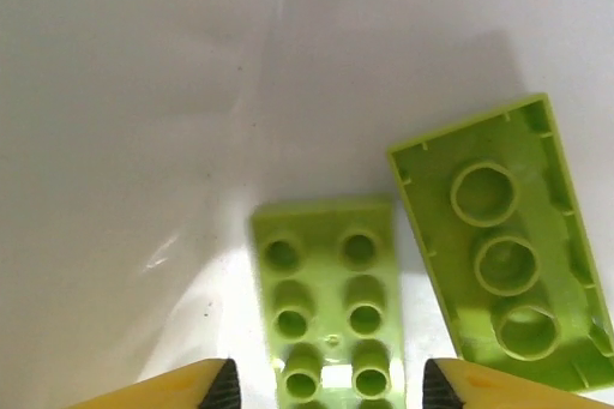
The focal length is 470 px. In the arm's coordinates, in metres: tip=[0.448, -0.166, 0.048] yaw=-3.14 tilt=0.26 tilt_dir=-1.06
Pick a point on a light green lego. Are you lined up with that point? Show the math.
Light green lego: pixel (330, 324)
Where the gripper would land: (339, 341)
Offset right in the image ~ -0.002 m
Offset up in the image ~ 0.004 m
Image right, in the arm's axes = (cos(yaw), sin(yaw)) = (cos(-3.14), sin(-3.14)) = (-1.000, -0.002)
Image up, in the arm's axes = (-sin(yaw), cos(yaw)) = (0.002, -1.000)
Move = offset right * image right + offset up * image up = -0.002 * (-1.000, -0.002) + 0.004 * (0.002, -1.000) = (0.002, -0.004) m
New position = tip + move = (0.448, -0.166) + (0.002, -0.004) = (0.450, -0.170) m
Length of the move = sqrt(0.002**2 + (-0.004)**2) = 0.004 m
Lined up (within 0.02 m)? 0.004 < 0.02, so yes
